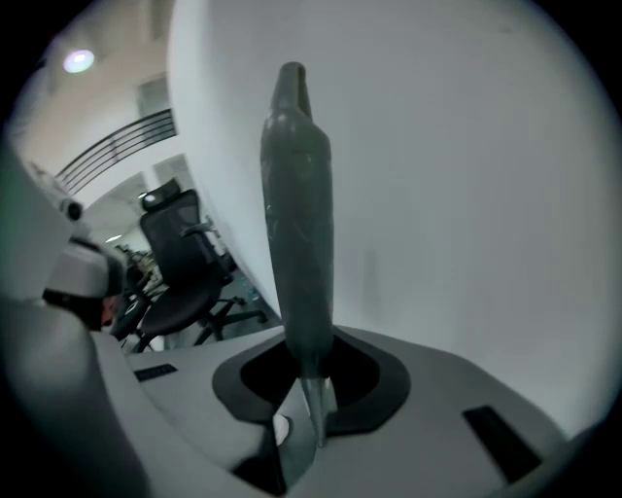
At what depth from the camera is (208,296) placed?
63.2 centimetres

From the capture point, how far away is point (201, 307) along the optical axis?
0.572 metres

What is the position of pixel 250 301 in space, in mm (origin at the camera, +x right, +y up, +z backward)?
(-584, -469, -1265)

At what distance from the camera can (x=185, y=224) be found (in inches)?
33.57

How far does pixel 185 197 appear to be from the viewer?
2.746 ft

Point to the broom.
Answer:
(296, 225)

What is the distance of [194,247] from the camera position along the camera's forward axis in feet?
2.905

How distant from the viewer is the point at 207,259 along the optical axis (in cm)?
92.3

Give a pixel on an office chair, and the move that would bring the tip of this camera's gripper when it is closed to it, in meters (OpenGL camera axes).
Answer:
(180, 264), offset (-0.945, -0.043, -0.731)

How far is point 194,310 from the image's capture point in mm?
555

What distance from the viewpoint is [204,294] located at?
26.02 inches
